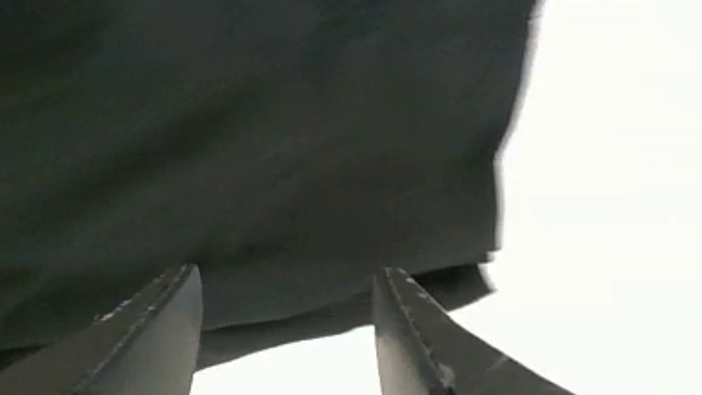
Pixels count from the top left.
Operator: depth of the dark cloth at [102, 30]
Use cm.
Robot: 20.4 cm
Operator: How far across, left or right, is the dark cloth at [102, 30] from the jaws in cm?
Robot: left: 5.8 cm
